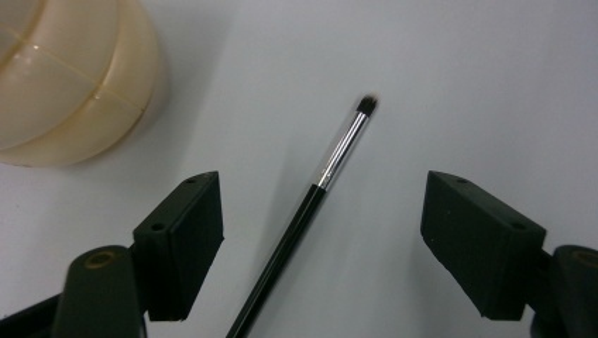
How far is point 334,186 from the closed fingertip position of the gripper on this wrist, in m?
0.034

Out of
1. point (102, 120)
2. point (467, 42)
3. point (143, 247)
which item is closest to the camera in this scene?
point (143, 247)

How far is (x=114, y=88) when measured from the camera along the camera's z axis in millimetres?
130

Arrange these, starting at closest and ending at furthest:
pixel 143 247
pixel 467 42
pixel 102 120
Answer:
pixel 143 247
pixel 102 120
pixel 467 42

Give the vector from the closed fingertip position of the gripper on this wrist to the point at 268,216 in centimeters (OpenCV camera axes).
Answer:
(-2.4, 1.5, 3.3)

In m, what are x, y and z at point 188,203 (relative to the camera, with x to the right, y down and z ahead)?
(-0.028, 0.009, 0.077)

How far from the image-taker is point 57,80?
0.341 feet

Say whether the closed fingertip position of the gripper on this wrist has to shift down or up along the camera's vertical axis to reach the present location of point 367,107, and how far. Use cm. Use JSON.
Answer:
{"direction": "up", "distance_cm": 3.8}

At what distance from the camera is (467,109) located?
0.148m

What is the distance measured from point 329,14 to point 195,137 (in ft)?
0.309

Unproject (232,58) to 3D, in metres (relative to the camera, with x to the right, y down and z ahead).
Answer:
(-0.035, -0.058, 0.160)

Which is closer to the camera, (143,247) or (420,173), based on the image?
(143,247)

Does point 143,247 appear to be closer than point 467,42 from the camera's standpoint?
Yes

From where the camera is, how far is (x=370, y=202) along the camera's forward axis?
14.4cm

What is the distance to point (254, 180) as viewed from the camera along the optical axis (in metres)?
0.149

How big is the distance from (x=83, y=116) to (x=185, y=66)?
0.184 ft

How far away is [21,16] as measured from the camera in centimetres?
8.7

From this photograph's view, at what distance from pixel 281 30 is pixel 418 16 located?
71 millimetres

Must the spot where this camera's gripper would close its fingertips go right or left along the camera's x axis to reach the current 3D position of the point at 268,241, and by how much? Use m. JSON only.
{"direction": "left", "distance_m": 0.024}

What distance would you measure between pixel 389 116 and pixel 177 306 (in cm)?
12.2

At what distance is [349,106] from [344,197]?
4.5 centimetres

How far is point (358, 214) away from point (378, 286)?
0.109 feet

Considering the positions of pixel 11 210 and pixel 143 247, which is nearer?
pixel 143 247

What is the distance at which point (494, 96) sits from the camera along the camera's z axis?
0.148 meters

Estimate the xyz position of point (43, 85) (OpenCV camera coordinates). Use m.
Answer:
(-0.085, -0.028, 0.101)

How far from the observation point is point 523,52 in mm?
150

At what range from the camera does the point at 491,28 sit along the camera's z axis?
153 mm
